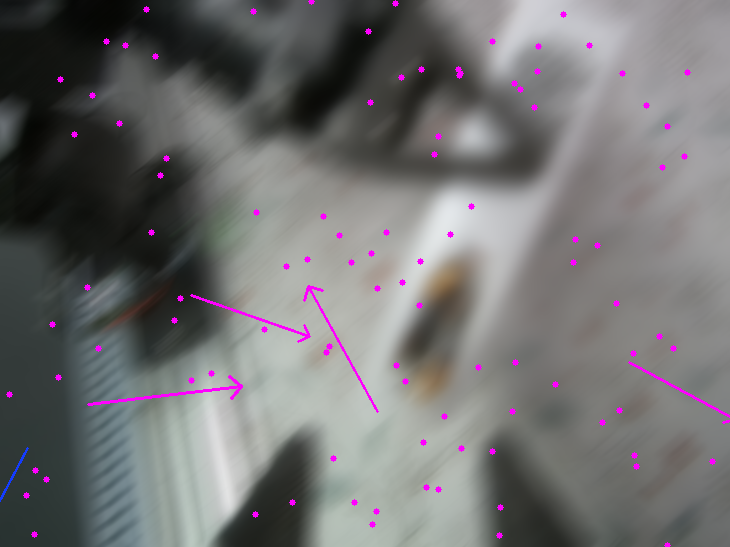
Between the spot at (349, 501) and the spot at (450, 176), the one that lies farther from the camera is the spot at (349, 501).
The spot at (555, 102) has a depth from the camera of 14 centimetres.
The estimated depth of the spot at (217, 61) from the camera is 15 centimetres.
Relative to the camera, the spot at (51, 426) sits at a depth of 34 centimetres.
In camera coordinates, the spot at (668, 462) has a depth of 26 centimetres.
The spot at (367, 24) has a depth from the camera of 13 centimetres.
